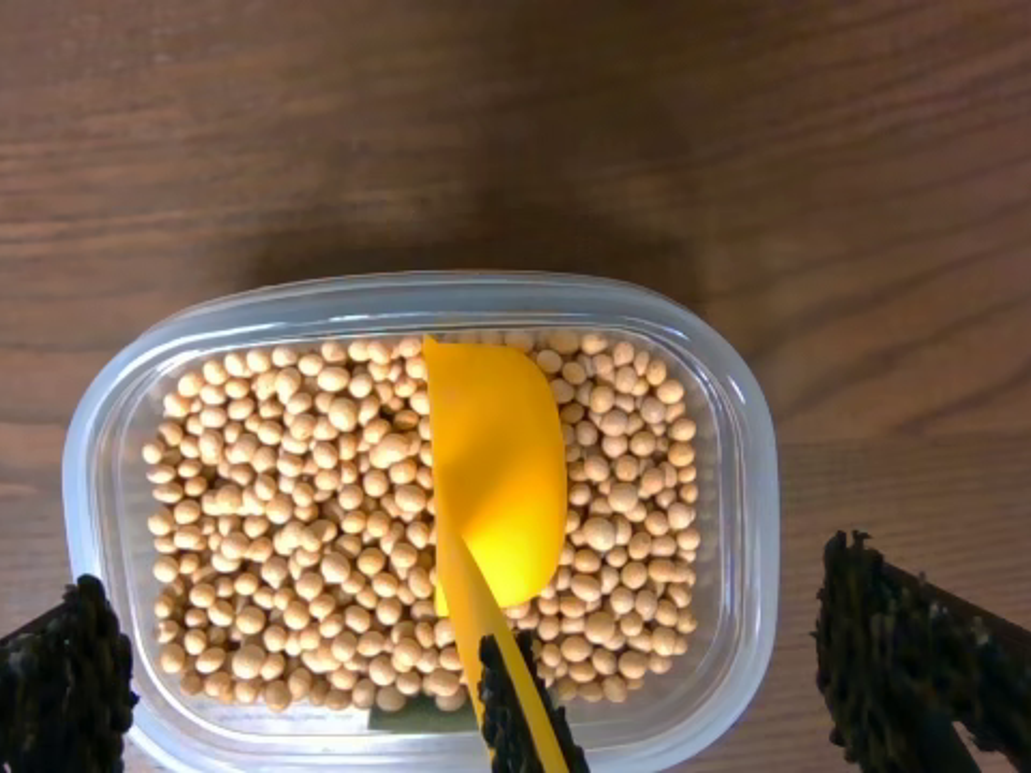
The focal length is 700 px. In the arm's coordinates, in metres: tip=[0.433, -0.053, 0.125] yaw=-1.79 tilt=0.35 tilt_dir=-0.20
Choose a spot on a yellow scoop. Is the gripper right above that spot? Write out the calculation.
Yellow scoop: pixel (495, 419)
Where the gripper would land: (451, 538)
Error right in the image ≈ 0.009 m
Error up in the image ≈ 0.023 m
Image right, in the arm's axes = (cos(yaw), sin(yaw)) = (cos(-1.79), sin(-1.79)) = (-0.217, -0.976)
Image up, in the arm's axes = (-sin(yaw), cos(yaw)) = (0.976, -0.217)
Move = error right × image right + error up × image up = 0.009 × (-0.217, -0.976) + 0.023 × (0.976, -0.217) = (0.020, -0.014) m
New position = tip + move = (0.433, -0.053) + (0.020, -0.014) = (0.453, -0.067) m
Length of the move = √(0.020² + (-0.014)²) = 0.024 m
Lined up (within 0.02 m)? 0.024 ≥ 0.02, so no
